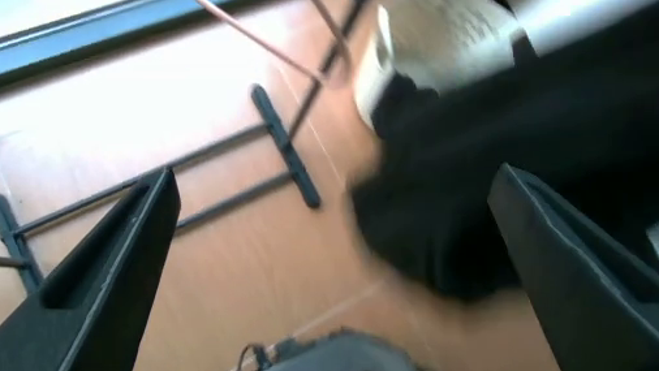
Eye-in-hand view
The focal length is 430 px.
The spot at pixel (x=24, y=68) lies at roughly 1074 mm from the camera.
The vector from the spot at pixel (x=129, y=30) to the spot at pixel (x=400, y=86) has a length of 766 mm.
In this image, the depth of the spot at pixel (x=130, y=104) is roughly 1165 mm.
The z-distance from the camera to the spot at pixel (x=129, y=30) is 1168 mm.
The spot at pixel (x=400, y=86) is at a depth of 1036 mm.
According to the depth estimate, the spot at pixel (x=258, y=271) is 1149 mm from the camera.
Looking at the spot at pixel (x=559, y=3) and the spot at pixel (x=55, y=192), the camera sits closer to the spot at pixel (x=55, y=192).
